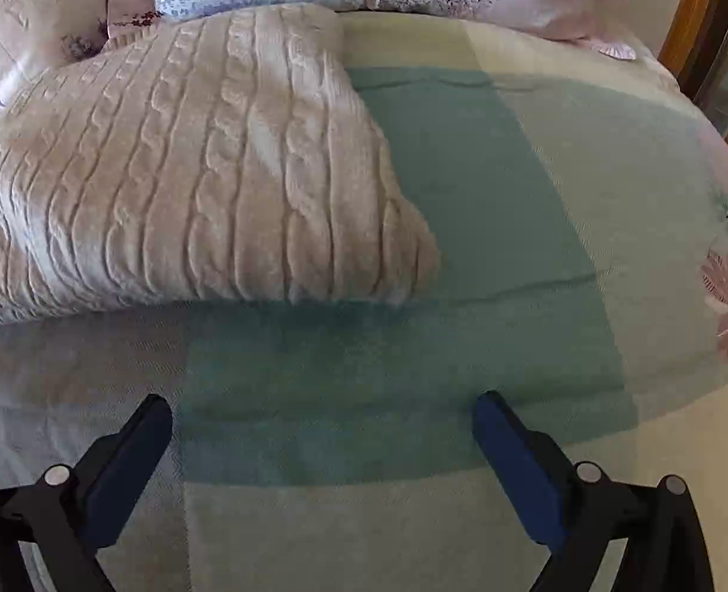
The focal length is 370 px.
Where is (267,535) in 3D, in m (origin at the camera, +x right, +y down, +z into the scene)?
(-0.027, 0.072, 0.091)

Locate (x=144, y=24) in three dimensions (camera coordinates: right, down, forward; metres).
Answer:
(-0.172, -0.229, 0.199)

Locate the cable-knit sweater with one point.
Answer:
[183, 176]

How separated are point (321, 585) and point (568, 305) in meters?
0.13

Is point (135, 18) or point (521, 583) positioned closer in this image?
point (521, 583)

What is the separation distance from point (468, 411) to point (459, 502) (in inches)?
1.16

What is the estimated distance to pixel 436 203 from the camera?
0.15m

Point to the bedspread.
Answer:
[591, 194]

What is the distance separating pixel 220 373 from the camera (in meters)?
0.11

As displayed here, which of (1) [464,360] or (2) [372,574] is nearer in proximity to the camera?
(2) [372,574]

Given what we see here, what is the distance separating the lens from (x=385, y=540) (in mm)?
92

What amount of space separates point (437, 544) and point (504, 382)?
2.25 inches

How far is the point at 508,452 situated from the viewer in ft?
0.29

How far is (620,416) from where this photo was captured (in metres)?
0.11

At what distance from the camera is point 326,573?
0.09m

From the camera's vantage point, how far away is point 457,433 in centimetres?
10.7

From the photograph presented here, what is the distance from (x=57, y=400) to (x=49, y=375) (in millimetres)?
12

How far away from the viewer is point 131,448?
0.244ft

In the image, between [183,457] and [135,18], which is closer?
[183,457]
